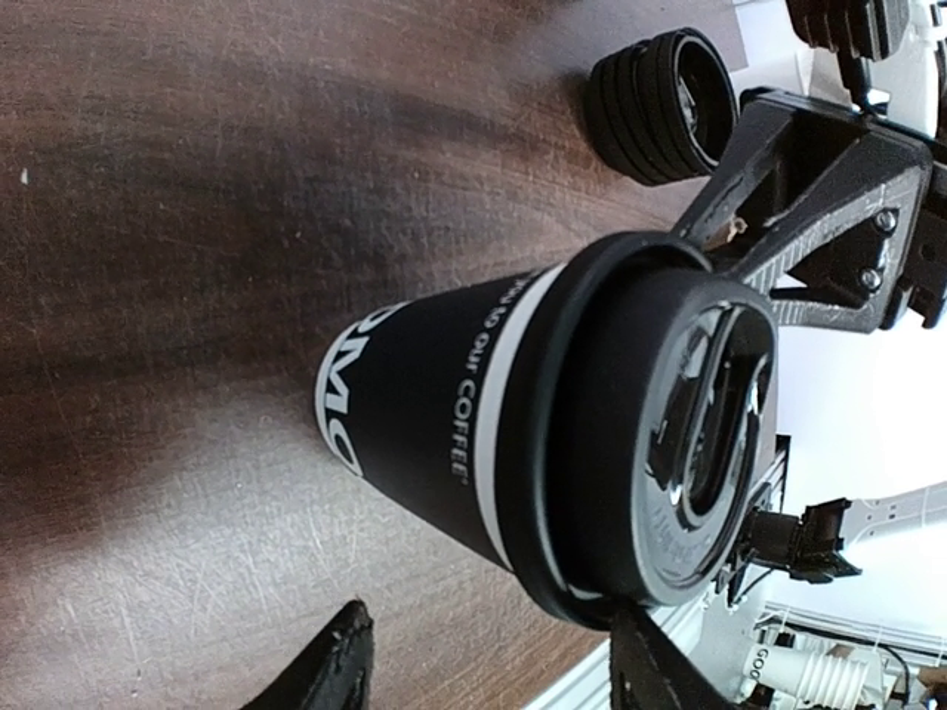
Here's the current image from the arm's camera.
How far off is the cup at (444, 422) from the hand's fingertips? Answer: 4.4 centimeters
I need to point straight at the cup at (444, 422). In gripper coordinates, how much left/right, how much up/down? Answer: 0.9 centimeters left, then 3.9 centimeters up
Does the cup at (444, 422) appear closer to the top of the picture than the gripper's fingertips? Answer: yes
